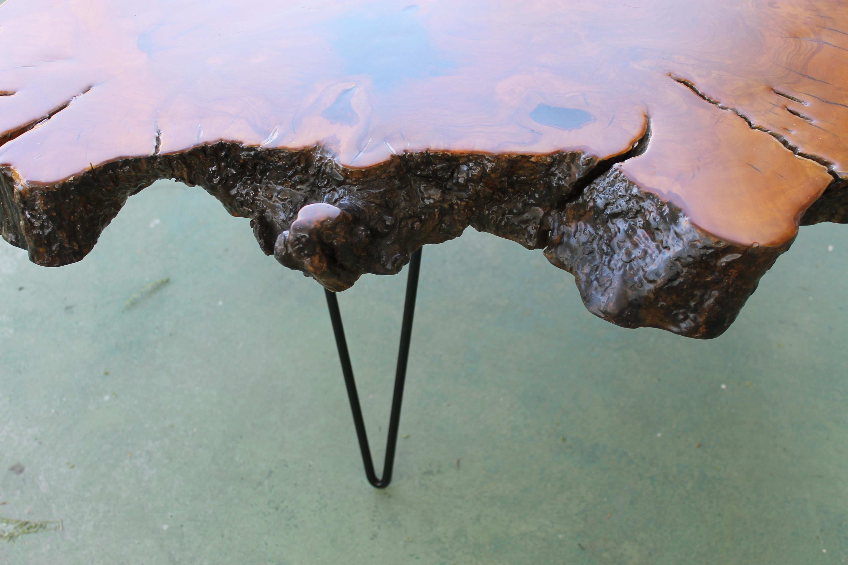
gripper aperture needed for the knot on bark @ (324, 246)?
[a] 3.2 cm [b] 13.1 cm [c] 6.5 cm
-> c
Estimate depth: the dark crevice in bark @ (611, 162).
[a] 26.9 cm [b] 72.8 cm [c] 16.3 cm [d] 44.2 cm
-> b
